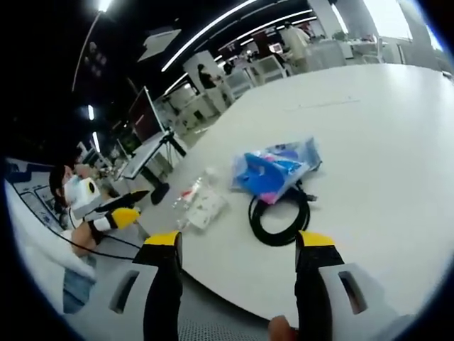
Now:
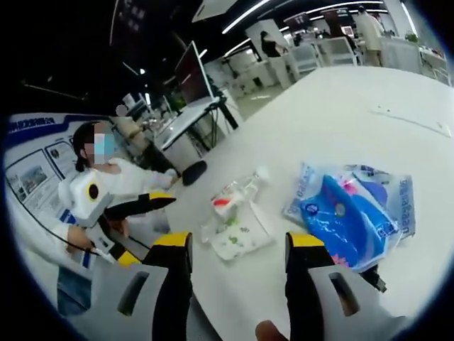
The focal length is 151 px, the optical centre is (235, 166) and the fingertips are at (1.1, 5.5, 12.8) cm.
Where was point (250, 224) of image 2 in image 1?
[208, 194]
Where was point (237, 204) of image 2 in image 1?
[197, 191]
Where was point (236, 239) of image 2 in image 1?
[201, 206]
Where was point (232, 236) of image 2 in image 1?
[198, 205]
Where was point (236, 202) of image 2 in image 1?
[196, 190]
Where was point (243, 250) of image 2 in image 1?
[209, 214]
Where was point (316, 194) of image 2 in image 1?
[245, 168]
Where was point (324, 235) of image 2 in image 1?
[256, 186]
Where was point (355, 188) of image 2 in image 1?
[273, 158]
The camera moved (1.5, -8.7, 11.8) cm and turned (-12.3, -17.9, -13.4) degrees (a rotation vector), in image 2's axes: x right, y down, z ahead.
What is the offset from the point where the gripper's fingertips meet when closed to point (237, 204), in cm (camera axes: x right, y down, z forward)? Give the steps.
Same point in image 1: (197, 191)
Lens distortion: small
With the camera's turn undone = (197, 191) rotated by (12.3, 17.9, 13.4) degrees = (244, 154)
Shift in y = 154 - 204 = -50 px
Pixels from centre = 154 - 166 = -12 px
Depth = (focal length * move down - pixels from centre * move ahead) / shift = (151 * (-8.7) - (-12) * 11.8) / (-50) = (-1313.7 - (-141.6)) / (-50) = -1172.1 / (-50) = 23.4 cm
Right of the camera ≈ 0.5 cm
Down from the camera ≈ 6.0 cm
From the fingertips = (right, down, depth) - fingertips = (0.5, 6.0, 23.4) - (1.1, 5.5, 12.8) = (-0.6, 0.5, 10.6) cm
Between the fingers? no
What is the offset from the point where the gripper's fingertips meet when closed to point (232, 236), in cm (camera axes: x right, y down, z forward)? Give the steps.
Same point in image 1: (198, 205)
Lens distortion: small
With the camera's turn undone = (198, 205) rotated by (12.3, 17.9, 13.4) degrees = (242, 167)
Shift in y = 167 - 236 = -69 px
Pixels from centre = 167 - 166 = 1 px
Depth = (focal length * move down - pixels from centre * move ahead) / shift = (151 * (-8.7) - 1 * 11.8) / (-69) = (-1313.7 - 11.8) / (-69) = -1325.5 / (-69) = 19.2 cm
Right of the camera ≈ -0.4 cm
Down from the camera ≈ 9.7 cm
From the fingertips = (right, down, depth) - fingertips = (-0.4, 9.7, 19.2) - (1.1, 5.5, 12.8) = (-1.5, 4.2, 6.4) cm
Between the fingers? no
